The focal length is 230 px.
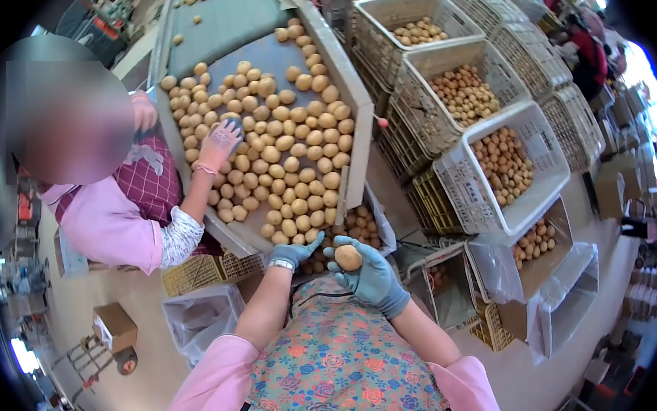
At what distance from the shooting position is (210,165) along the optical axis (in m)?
0.504

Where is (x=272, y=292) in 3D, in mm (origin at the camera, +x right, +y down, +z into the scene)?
(-117, 181, 445)

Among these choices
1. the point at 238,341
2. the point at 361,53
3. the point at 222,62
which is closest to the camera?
the point at 238,341

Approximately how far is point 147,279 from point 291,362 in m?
1.929

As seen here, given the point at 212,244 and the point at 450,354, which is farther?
the point at 212,244

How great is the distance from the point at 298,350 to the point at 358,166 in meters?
0.427

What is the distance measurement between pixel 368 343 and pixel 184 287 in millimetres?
1397

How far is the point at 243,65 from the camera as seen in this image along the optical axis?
556 millimetres

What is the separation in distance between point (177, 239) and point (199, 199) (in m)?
0.113

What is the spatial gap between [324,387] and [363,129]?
53.6cm

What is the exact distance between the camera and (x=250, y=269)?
120.6 centimetres

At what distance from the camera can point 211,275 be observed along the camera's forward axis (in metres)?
1.203

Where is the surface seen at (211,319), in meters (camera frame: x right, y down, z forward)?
(-0.635, 0.607, 1.017)

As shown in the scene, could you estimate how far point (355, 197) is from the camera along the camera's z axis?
0.569 metres

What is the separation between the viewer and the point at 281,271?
514 millimetres

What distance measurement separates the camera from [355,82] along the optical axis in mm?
536

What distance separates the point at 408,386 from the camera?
0.213 m

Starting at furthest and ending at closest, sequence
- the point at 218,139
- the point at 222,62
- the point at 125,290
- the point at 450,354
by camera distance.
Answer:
the point at 125,290
the point at 222,62
the point at 218,139
the point at 450,354

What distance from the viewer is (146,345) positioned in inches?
56.41

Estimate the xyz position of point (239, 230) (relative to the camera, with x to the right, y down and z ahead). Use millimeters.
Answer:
(-258, 70, 628)

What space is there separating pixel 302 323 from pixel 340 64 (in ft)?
1.981

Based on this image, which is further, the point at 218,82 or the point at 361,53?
the point at 361,53

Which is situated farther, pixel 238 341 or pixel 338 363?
pixel 238 341
